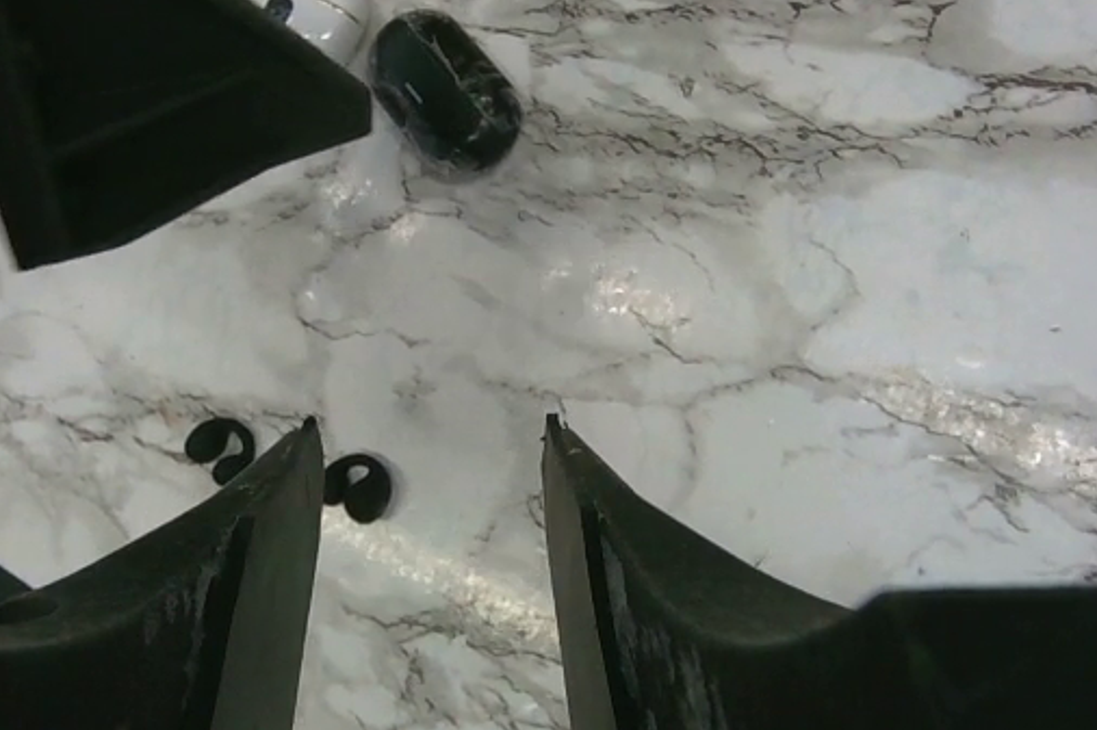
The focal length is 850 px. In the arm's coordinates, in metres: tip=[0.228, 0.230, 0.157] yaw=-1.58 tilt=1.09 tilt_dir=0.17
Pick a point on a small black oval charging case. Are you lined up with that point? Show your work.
Small black oval charging case: at (439, 85)
Going straight down, the gripper lands at: (587, 473)
Error right in the picture ≈ -0.040 m
Error up in the picture ≈ 0.131 m
Picture right, in the arm's axes = (cos(yaw), sin(yaw)) = (cos(-1.58), sin(-1.58)) = (-0.009, -1.000)
Picture up, in the arm's axes = (-sin(yaw), cos(yaw)) = (1.000, -0.009)
Move = error right · picture right + error up · picture up = -0.040 · (-0.009, -1.000) + 0.131 · (1.000, -0.009) = (0.131, 0.039) m
New position = tip + move = (0.228, 0.230) + (0.131, 0.039) = (0.359, 0.269) m
Distance to move = √(0.131² + 0.039²) = 0.137 m
Lined up (within 0.02 m)? 0.137 ≥ 0.02, so no
